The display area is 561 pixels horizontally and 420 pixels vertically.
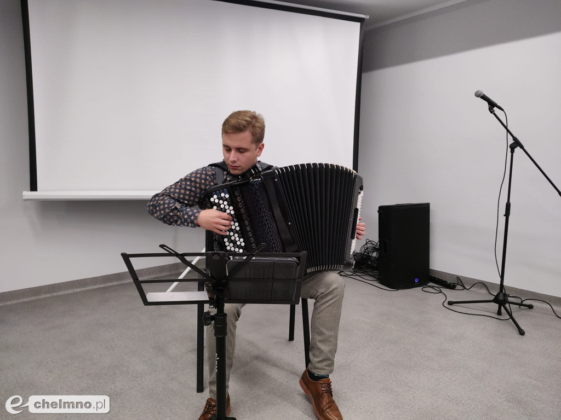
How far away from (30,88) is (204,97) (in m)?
1.02

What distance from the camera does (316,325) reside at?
1582 millimetres

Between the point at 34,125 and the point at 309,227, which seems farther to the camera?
the point at 34,125

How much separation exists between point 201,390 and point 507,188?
2438mm

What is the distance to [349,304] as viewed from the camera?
9.03ft

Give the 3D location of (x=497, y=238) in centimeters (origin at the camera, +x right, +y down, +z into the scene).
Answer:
(154, 20, 303)

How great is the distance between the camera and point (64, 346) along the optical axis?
2047mm

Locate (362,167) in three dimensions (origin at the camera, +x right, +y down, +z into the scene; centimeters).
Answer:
(76, -39, 396)

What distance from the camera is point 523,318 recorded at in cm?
257

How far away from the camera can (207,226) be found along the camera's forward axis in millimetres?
1318

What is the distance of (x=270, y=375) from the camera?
180 cm

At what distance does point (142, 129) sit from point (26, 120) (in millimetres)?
697

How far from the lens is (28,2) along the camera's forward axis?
7.78ft

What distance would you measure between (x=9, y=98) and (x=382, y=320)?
258 cm

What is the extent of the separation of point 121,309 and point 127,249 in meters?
0.66

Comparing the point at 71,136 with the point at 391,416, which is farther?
the point at 71,136

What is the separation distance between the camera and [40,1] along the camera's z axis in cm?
239

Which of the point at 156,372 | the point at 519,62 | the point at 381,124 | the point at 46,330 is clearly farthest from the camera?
the point at 381,124

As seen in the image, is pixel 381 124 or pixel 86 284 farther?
pixel 381 124

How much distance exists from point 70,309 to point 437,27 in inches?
129

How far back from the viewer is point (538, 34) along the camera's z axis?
9.14ft

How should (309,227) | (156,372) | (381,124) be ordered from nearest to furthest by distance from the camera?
(309,227) → (156,372) → (381,124)

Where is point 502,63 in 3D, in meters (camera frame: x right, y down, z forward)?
(1.54, -1.02, 2.96)
